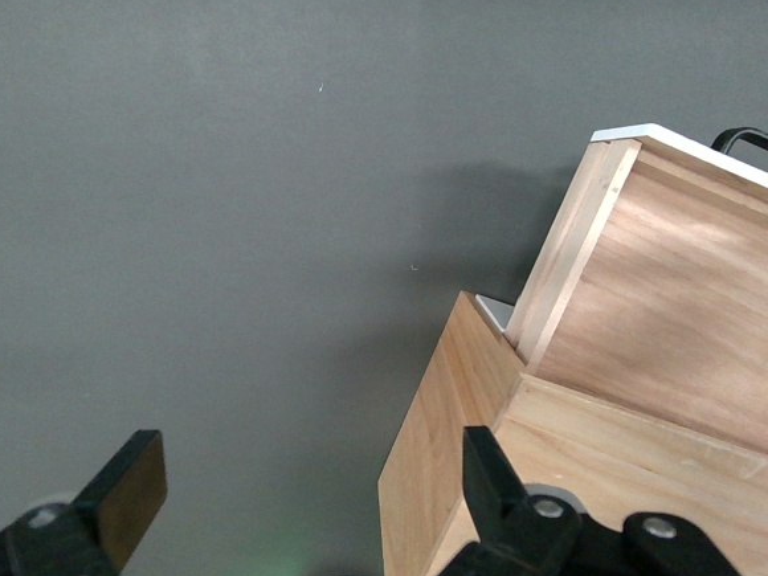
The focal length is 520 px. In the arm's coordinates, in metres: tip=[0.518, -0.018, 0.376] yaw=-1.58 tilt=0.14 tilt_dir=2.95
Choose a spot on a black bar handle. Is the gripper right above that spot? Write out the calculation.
Black bar handle: pixel (748, 135)
Going straight down, the gripper lands at: (347, 244)
Gap right in the image ≈ 0.300 m
Gap up in the image ≈ 0.103 m
Image right, in the arm's axes = (cos(yaw), sin(yaw)) = (cos(-1.58), sin(-1.58)) = (-0.009, -1.000)
Image up, in the arm's axes = (-sin(yaw), cos(yaw)) = (1.000, -0.009)
Move = gap right · image right + gap up · image up = 0.300 · (-0.009, -1.000) + 0.103 · (1.000, -0.009) = (0.100, -0.301) m
New position = tip + move = (0.518, -0.018) + (0.100, -0.301) = (0.618, -0.319) m
Distance to move = √(0.100² + (-0.301)²) = 0.317 m
Lined up (within 0.02 m)? 0.317 ≥ 0.02, so no
